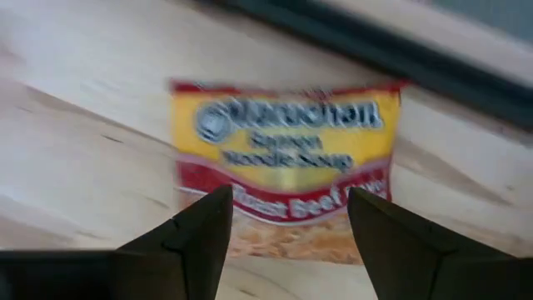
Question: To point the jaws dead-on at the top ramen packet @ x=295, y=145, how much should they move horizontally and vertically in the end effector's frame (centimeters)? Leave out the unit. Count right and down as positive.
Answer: (0.4, -0.9)

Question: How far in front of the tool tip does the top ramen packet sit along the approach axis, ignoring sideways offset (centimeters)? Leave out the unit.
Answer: 3.8

